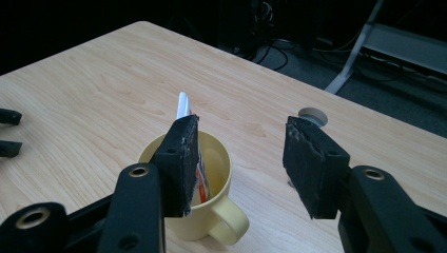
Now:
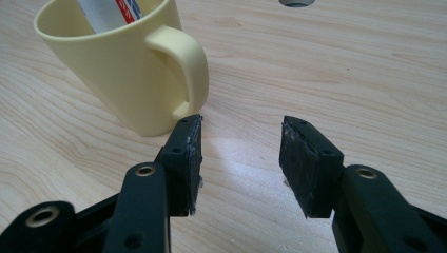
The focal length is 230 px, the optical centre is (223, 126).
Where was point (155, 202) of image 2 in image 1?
on the gripper
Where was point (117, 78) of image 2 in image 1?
[183, 223]
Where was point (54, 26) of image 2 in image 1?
hidden
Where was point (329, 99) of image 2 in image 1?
[328, 233]
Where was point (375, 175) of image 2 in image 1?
on the gripper
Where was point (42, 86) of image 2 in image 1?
[97, 163]
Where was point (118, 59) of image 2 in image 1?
[190, 218]
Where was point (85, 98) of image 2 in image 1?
hidden
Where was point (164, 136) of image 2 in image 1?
[197, 242]
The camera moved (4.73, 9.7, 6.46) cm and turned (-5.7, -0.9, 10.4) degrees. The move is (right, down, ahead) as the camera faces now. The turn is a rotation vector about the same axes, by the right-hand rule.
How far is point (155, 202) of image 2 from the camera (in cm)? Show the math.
Match in image 1: it moves with the camera, so can't triangulate
Estimated depth ≈ 5.7 cm
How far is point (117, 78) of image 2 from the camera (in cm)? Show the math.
Match in image 1: (183, 223)
Lens distortion: small
Corrected for the turn = (183, 223) rotated by (5.7, 0.9, -10.4) degrees = (204, 202)
Disparity in y = 202 − 78 = 124 px
Pixels from centre = 202 − 126 = 76 px
Depth = (focal length × move down − pixels from centre × move ahead) / disparity = (230 × 9.7 − 76 × 6.46) / 124 = (2231 − 490.96) / 124 = 1740.04 / 124 = 14.0 cm
